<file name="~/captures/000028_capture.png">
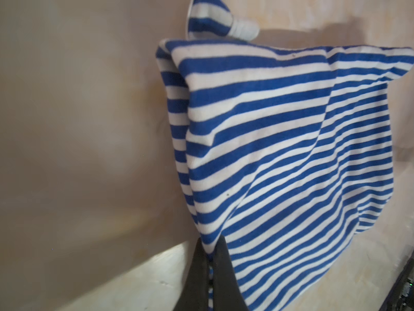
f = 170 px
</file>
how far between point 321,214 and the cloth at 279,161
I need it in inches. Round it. 3 inches
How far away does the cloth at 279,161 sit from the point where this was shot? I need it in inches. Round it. 4 inches
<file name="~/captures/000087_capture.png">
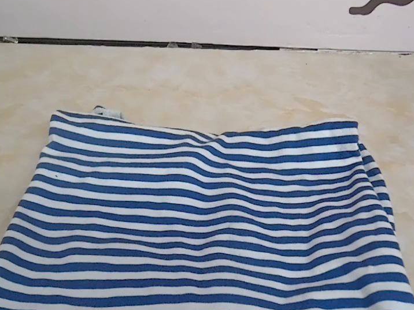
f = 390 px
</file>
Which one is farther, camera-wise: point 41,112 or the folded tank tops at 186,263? point 41,112
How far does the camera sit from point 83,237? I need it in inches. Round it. 9 inches
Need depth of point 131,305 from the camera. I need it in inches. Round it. 7 inches
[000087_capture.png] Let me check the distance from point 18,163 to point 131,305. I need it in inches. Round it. 6 inches
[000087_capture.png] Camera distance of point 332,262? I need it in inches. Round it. 8 inches
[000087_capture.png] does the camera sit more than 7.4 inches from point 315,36 yes
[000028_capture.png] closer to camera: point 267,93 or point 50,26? point 50,26
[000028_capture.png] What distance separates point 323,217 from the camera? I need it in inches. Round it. 6 inches
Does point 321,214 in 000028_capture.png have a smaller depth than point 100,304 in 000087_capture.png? yes
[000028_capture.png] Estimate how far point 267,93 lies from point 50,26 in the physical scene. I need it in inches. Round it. 4 inches
